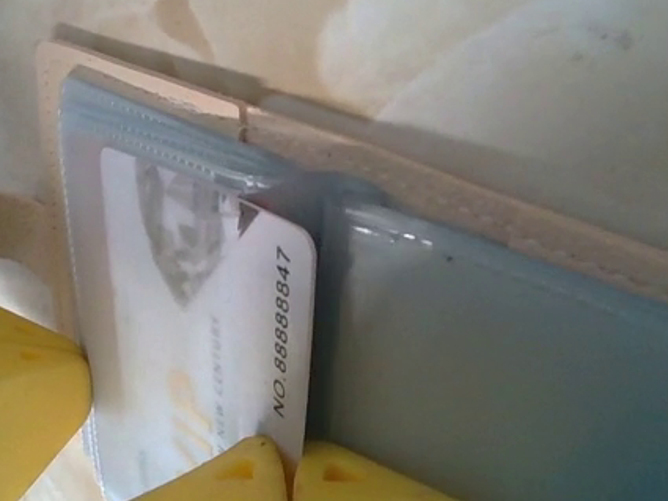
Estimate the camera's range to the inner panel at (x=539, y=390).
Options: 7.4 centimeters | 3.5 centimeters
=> 7.4 centimeters
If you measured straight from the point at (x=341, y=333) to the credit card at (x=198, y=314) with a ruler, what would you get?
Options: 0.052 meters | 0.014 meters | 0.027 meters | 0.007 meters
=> 0.027 meters
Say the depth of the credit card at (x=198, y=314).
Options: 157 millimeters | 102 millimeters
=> 102 millimeters
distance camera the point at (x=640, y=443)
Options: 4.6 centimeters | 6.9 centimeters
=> 6.9 centimeters
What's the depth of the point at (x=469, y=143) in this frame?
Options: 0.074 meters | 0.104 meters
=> 0.074 meters
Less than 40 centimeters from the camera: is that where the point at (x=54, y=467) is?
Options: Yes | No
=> Yes
